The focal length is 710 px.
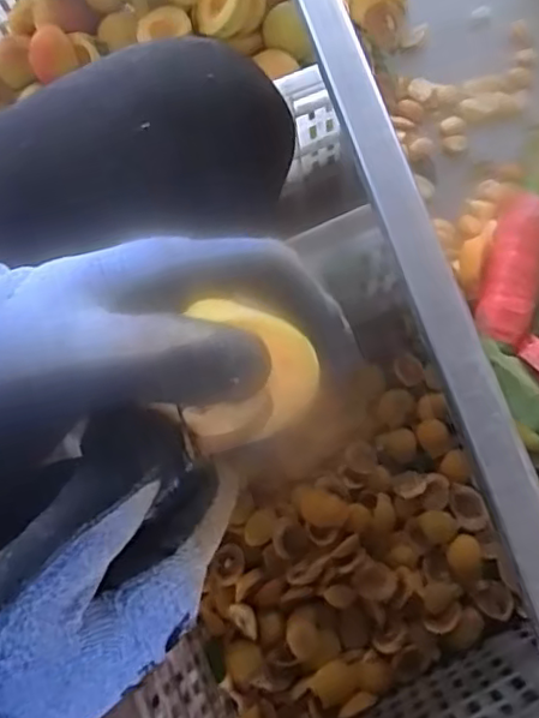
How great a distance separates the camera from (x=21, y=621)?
22.5 cm

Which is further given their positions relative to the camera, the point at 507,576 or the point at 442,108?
the point at 507,576

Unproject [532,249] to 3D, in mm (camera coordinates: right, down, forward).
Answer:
(130, -55, 338)

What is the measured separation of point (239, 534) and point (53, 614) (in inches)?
20.17

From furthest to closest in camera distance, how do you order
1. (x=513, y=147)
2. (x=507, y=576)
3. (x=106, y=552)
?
(x=507, y=576)
(x=513, y=147)
(x=106, y=552)

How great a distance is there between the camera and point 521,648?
0.67m

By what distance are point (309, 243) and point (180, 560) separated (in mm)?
341

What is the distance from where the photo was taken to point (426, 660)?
68.5 cm

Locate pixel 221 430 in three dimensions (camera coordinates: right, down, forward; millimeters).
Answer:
(-16, 23, 253)

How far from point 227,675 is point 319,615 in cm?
9.9

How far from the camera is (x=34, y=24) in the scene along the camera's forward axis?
2.468ft

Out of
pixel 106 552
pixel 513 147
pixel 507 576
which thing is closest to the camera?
pixel 106 552

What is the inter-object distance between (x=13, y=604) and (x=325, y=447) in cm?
51.8

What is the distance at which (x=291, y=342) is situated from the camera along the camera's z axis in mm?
239

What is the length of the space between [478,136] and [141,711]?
1.407 ft

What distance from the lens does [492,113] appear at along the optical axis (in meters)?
0.38

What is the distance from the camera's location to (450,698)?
0.66 metres

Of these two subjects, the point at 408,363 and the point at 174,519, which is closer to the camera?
the point at 174,519

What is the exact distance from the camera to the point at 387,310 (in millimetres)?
772

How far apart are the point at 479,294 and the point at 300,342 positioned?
137mm

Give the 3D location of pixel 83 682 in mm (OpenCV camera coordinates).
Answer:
(-54, 94, 233)

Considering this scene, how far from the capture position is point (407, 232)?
324mm

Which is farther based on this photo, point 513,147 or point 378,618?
point 378,618
